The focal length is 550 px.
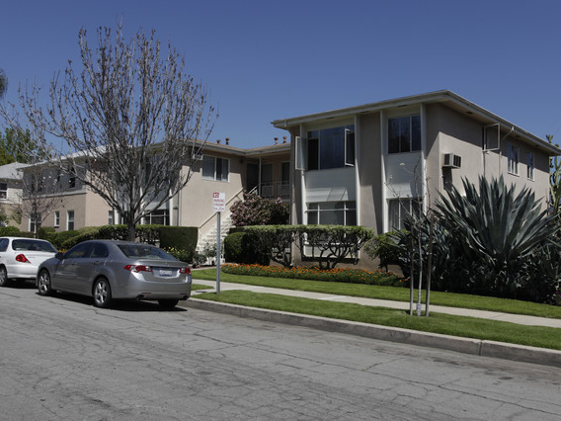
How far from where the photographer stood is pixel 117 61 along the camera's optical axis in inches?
646

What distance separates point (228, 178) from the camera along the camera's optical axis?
30107 millimetres

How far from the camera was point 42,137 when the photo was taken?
17534 millimetres

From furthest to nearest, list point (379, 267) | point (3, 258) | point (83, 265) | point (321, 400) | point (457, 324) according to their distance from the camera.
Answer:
point (379, 267) → point (3, 258) → point (83, 265) → point (457, 324) → point (321, 400)

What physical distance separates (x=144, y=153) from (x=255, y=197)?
38.6 ft

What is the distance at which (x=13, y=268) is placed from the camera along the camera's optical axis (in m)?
15.8

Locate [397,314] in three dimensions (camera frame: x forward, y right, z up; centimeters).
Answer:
(1066, 228, -203)

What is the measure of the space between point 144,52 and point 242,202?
1263cm

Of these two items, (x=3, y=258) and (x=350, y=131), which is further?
(x=350, y=131)

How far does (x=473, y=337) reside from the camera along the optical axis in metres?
8.69

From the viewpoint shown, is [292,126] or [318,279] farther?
[292,126]

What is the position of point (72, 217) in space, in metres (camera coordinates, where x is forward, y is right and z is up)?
(35.62, -13.51, -0.48)

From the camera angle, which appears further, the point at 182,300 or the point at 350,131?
the point at 350,131

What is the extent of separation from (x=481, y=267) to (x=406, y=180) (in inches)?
266

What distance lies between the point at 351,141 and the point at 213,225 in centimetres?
978

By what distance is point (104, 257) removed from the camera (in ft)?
40.0

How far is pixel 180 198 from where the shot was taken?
27632 millimetres

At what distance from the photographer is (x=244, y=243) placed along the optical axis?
2315 cm

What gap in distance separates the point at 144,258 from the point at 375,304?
5.25 meters

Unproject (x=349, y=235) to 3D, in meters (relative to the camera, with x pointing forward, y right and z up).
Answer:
(19.38, 2.43, -0.89)

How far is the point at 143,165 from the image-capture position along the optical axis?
1699cm

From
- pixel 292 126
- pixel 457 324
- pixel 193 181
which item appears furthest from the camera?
pixel 193 181

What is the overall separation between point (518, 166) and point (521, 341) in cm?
1916
